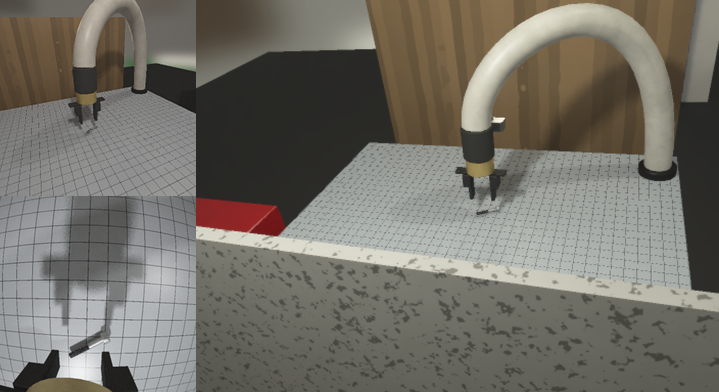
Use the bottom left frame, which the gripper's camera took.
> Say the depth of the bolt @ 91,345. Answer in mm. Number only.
172
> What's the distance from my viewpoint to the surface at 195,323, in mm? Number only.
188
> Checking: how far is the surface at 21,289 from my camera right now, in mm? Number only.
174
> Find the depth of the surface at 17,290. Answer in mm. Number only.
174
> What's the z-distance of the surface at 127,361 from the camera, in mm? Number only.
188
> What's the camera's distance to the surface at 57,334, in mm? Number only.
181
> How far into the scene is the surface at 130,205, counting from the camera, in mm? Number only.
172
